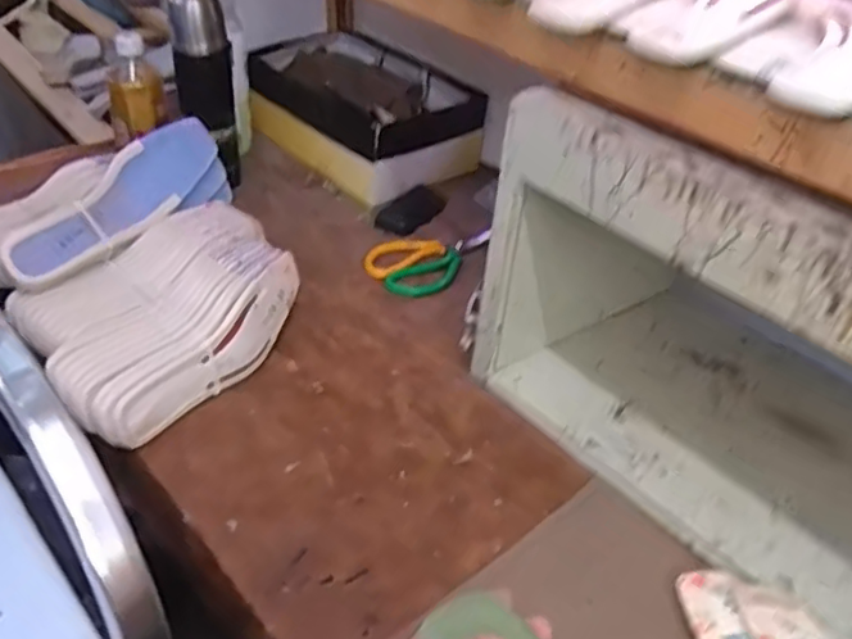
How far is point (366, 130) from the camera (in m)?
1.052
